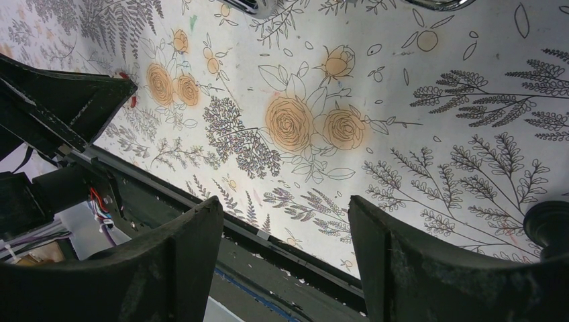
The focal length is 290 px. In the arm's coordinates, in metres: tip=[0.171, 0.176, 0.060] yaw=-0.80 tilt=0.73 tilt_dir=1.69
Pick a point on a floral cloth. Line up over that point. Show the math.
Floral cloth: at (382, 100)
Going straight down, the gripper lands at: (336, 160)
Gap right in the picture ≈ 0.025 m
Gap up in the picture ≈ 0.043 m
Picture right, in the arm's axes = (cos(yaw), sin(yaw)) = (cos(-0.80), sin(-0.80)) = (0.697, -0.717)
Picture up, in the arm's axes = (-sin(yaw), cos(yaw)) = (0.717, 0.697)
Move = gap right × picture right + gap up × picture up = 0.025 × (0.697, -0.717) + 0.043 × (0.717, 0.697) = (0.048, 0.012) m
Target = tip + move = (0.171, 0.176) + (0.048, 0.012) = (0.219, 0.188) m
Distance to move = √(0.048² + 0.012²) = 0.049 m
Already lined up (within 0.02 m)? 0.049 ≥ 0.02, so no
